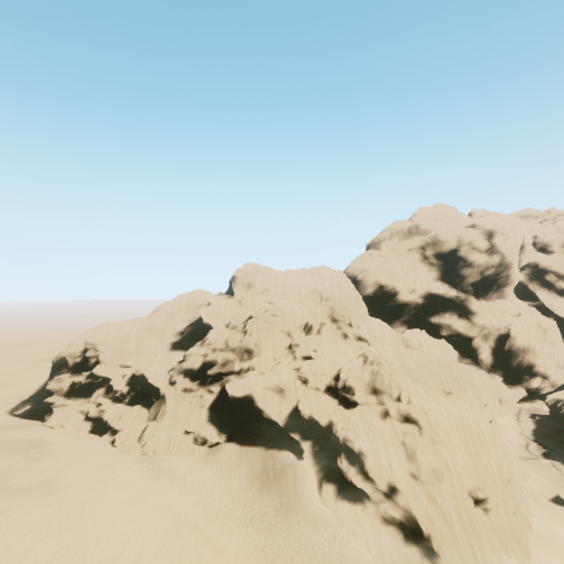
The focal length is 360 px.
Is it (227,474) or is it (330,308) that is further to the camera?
(330,308)

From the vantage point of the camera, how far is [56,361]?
2643 inches

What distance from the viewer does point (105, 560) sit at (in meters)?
25.2

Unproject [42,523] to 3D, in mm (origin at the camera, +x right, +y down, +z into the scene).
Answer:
(-18356, 18400, 28126)

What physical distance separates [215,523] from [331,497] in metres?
10.9

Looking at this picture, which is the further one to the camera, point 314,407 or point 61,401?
point 61,401

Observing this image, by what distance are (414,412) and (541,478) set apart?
23501 mm

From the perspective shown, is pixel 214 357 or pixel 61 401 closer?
pixel 214 357

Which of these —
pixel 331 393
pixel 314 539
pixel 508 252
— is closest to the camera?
pixel 314 539

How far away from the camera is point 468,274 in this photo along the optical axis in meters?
80.6

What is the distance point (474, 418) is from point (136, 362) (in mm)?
51831

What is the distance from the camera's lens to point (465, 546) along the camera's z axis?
96.4 ft

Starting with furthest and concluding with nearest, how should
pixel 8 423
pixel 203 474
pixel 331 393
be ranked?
1. pixel 8 423
2. pixel 331 393
3. pixel 203 474

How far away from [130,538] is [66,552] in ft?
14.6

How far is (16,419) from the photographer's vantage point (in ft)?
214

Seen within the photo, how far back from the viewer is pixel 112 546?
2678cm

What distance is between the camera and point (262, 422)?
48029mm

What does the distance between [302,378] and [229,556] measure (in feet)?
74.3

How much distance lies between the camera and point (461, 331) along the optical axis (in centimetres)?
7774

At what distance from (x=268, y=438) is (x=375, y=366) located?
53.5 feet

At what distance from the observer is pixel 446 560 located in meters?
28.4

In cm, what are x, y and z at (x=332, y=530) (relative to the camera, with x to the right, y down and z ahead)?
(425, 2137, 3250)

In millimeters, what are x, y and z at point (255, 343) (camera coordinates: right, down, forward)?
(-4205, 9459, 55331)
